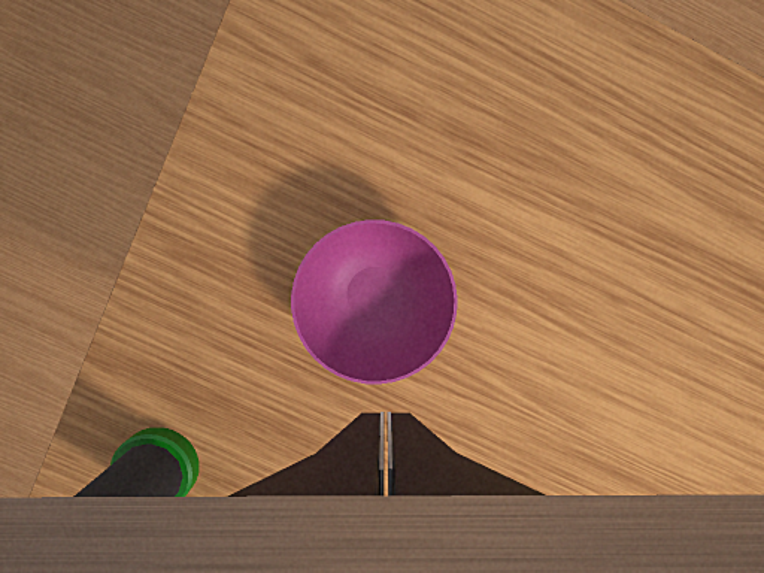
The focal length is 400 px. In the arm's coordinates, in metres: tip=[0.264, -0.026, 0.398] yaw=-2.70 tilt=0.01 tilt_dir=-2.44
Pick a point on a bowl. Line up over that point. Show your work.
Bowl: at (373, 302)
Going straight down, the gripper lands at: (381, 290)
Error right in the image ≈ -0.009 m
Error up in the image ≈ -0.014 m
Image right, in the arm's axes = (cos(yaw), sin(yaw)) = (cos(-2.70), sin(-2.70)) = (-0.904, -0.427)
Image up, in the arm's axes = (-sin(yaw), cos(yaw)) = (0.427, -0.904)
Move = error right * image right + error up * image up = -0.009 * (-0.904, -0.427) + (-0.014) * (0.427, -0.904) = (0.002, 0.016) m
Goal = tip + move = (0.264, -0.026) + (0.002, 0.016) = (0.266, -0.010) m
Distance to move = sqrt(0.002^2 + 0.016^2) = 0.016 m
Already lined up (within 0.02 m)? 0.016 < 0.02, so yes
